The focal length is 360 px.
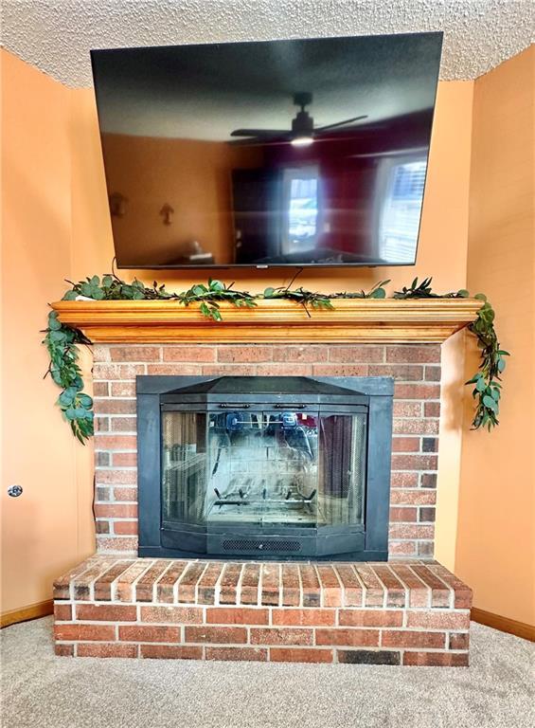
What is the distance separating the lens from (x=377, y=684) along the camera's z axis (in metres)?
1.11

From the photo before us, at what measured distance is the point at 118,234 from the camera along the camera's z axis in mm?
1365

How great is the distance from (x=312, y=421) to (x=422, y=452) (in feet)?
1.48

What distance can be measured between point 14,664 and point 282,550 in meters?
0.97

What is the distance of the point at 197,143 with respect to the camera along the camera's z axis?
4.23ft

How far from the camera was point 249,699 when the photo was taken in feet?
3.47

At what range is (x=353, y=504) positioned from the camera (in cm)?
140

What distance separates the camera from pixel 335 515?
1398 mm

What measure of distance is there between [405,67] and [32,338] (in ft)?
5.61

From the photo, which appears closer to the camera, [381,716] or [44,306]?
[381,716]

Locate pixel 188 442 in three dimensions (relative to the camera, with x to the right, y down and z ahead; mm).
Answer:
(-315, 313, 1431)

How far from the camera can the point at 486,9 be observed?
4.04 feet

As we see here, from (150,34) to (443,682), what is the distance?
8.00 ft

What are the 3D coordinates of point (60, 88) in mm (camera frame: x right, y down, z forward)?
(-887, -1177, 1528)

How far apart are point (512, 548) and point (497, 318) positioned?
0.90 metres

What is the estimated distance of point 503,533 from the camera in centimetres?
140

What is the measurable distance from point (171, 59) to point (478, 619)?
2397mm

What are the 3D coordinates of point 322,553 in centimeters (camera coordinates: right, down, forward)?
(21, 72, 136)

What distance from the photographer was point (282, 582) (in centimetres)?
123

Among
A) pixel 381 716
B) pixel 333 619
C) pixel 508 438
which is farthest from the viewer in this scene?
pixel 508 438

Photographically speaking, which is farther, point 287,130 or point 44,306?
point 44,306

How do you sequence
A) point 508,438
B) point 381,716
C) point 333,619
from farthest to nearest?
point 508,438 → point 333,619 → point 381,716

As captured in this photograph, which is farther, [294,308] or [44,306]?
[44,306]
